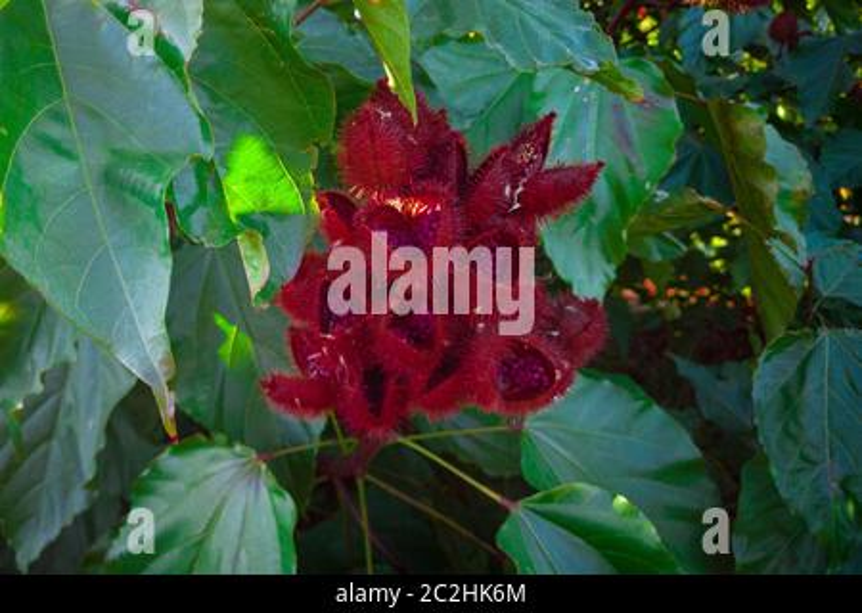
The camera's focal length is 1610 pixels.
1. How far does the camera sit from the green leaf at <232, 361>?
~65.8 cm
